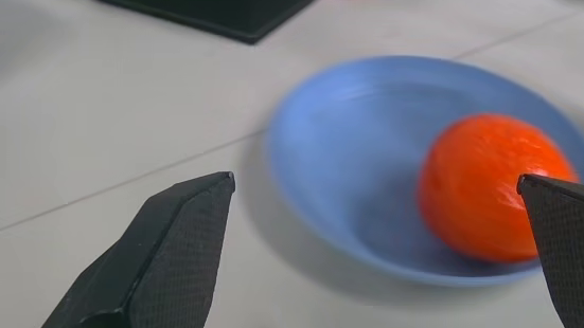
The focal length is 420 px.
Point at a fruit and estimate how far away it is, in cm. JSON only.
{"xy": [493, 186], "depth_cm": 17.5}
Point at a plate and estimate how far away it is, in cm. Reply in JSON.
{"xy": [339, 143], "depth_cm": 26.7}
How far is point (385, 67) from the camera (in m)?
0.306
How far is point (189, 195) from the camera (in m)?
0.081
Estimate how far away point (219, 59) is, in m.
0.352
